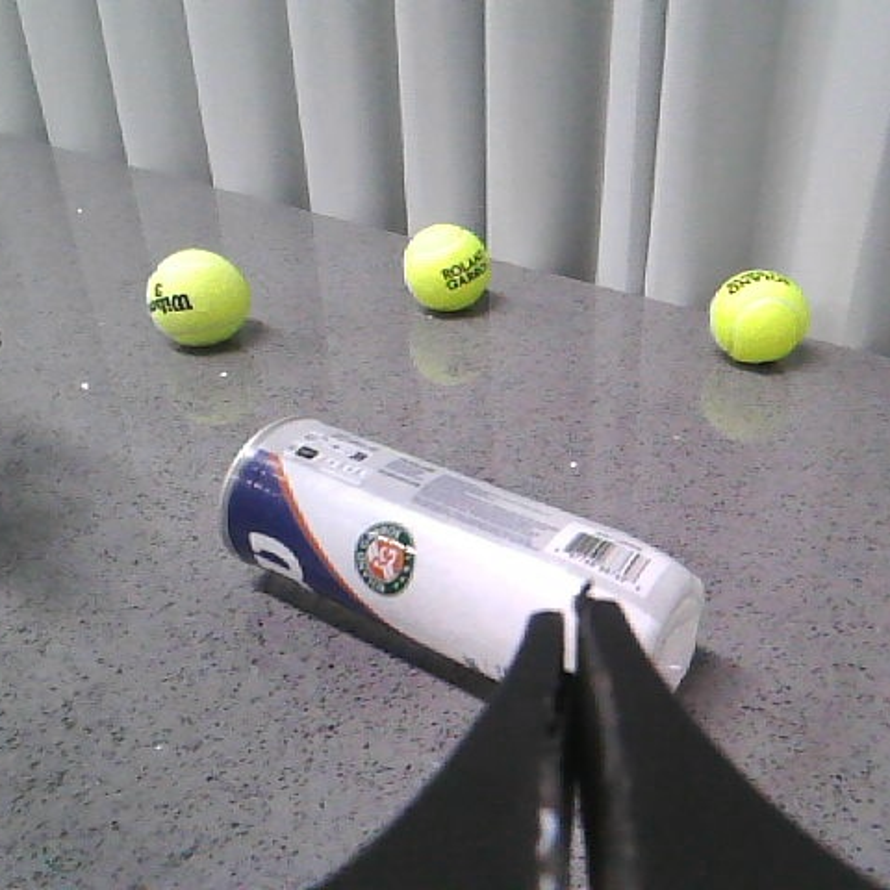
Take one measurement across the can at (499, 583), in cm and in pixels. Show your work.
True size ≈ 21.2 cm
Opposite edges: (225, 483), (692, 654)
Apparent size = √((692 − 225)² + (654 − 483)²) = 497 px
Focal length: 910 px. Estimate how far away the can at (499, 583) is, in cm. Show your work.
Distance = focal length × true size / apparent size = 910 × 21.2 / 497 = 38.8 cm
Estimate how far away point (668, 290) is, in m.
0.758
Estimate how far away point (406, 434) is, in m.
0.558
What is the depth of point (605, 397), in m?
0.610
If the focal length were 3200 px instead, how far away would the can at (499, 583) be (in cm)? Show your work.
Distance = focal length × true size / apparent size = 3200 × 21.2 / 497 = 136.5 cm
